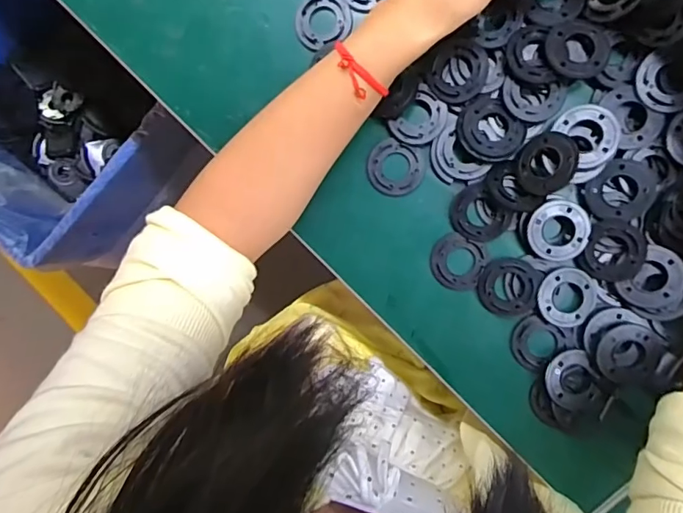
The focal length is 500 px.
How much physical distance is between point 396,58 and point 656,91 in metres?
0.181

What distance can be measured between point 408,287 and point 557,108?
0.559 ft

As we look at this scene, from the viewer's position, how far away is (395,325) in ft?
1.316

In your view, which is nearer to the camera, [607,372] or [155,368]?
[155,368]

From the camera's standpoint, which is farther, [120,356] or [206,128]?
[206,128]

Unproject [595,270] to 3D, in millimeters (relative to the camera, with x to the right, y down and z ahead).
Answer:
(186, 10, 366)

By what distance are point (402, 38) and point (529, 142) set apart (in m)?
0.121

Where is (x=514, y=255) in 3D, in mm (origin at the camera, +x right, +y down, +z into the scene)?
(134, -1, 386)

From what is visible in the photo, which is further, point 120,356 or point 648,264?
point 648,264

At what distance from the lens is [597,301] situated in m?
0.374

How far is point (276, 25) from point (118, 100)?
0.546m

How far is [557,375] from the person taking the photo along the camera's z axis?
0.371 meters

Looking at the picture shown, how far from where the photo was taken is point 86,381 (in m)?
0.268

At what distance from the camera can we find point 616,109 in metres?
0.353

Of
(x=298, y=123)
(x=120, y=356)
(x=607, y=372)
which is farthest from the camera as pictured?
(x=607, y=372)

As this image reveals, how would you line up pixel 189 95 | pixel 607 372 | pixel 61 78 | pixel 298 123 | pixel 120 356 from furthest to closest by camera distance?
pixel 61 78 → pixel 189 95 → pixel 607 372 → pixel 298 123 → pixel 120 356

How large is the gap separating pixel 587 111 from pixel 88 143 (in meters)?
0.800

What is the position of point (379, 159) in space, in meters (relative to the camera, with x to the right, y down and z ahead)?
(0.030, -0.075, 0.389)

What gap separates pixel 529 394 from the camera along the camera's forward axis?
15.09 inches

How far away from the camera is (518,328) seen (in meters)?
0.382

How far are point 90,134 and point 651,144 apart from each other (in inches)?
33.61

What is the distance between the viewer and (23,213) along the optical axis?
79.0 cm

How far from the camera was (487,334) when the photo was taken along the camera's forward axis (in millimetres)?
386
